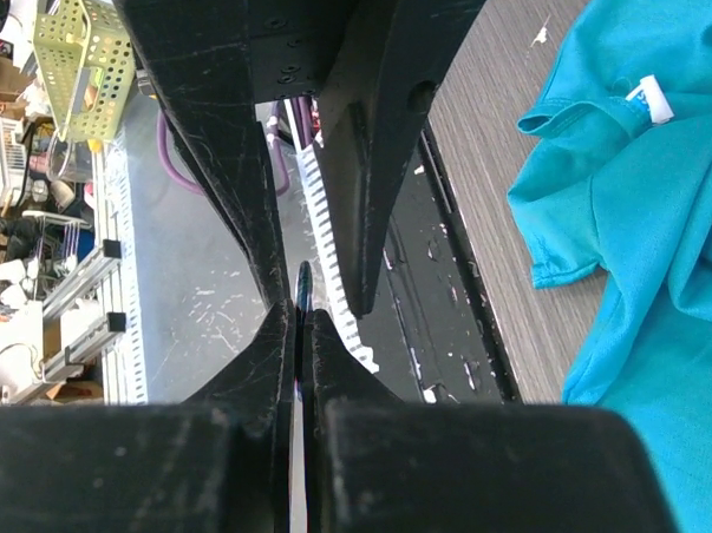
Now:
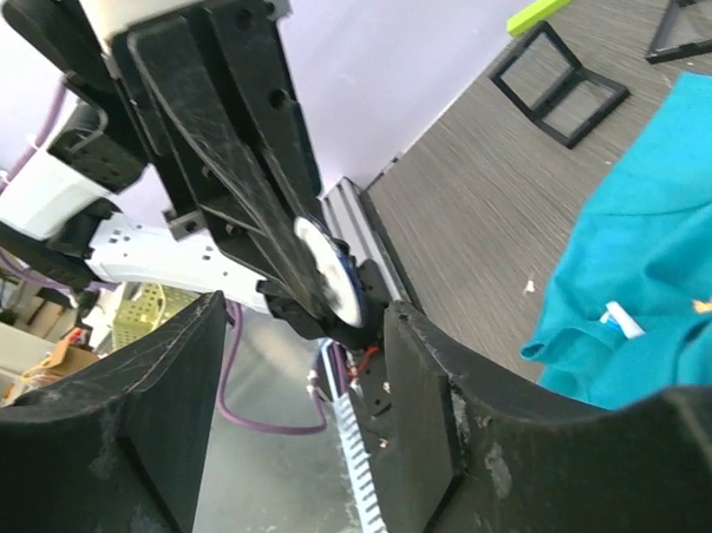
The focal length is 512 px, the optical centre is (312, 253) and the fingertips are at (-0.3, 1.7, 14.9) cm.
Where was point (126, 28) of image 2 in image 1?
out of view
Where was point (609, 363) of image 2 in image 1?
[623, 151]
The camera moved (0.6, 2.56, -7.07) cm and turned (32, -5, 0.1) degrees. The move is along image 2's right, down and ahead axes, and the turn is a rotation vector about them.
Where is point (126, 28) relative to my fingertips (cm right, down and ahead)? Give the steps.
Same point in image 1: out of view, so can't triangulate
Estimated depth ≈ 19.2 cm
Right of the camera = (x - centre x) × depth / focal length = (126 - 312) × 19.2 / 512 = -7.0 cm
Down from the camera = (y - centre y) × depth / focal length = (28 - 253) × 19.2 / 512 = -8.4 cm
From the fingertips = (right, down, depth) - fingertips = (-7.0, -8.4, 19.2) - (-0.3, 1.7, 14.9) = (-6.7, -10.1, 4.3) cm
If I closed now, would that point be between the fingertips? no
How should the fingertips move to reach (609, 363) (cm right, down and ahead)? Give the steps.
Same point in image 1: (623, 151)
Lens distortion: small
Without the rotation = (623, 151) rotated by (-32, 5, -0.1) degrees = (706, 449)
Shift in x = 706 - 609 = 97 px
Pixels from centre = 706 - 312 = 394 px
Depth = (focal length × move right - pixels from centre × move ahead) / shift = (512 × 0.6 - 394 × (-7.07)) / 97 = (307.2 - (-2785.58)) / 97 = 3092.78 / 97 = 31.9 cm
Right of the camera ≈ 18.7 cm
Down from the camera ≈ 7.0 cm
From the fingertips = (right, down, depth) - fingertips = (18.7, 7.0, 31.9) - (-0.3, 1.7, 14.9) = (19.0, 5.3, 17.0) cm
If I closed now, would that point be between the fingertips? no
